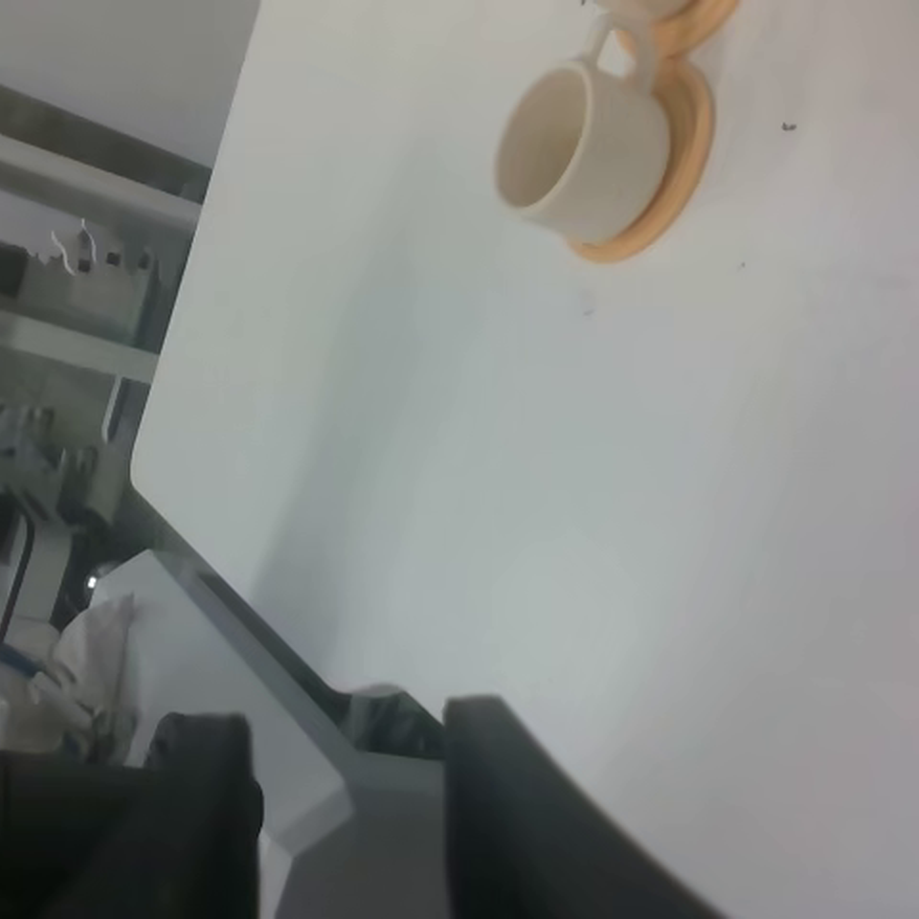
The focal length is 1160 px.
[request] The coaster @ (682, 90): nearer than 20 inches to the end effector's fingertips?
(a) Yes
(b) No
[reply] a
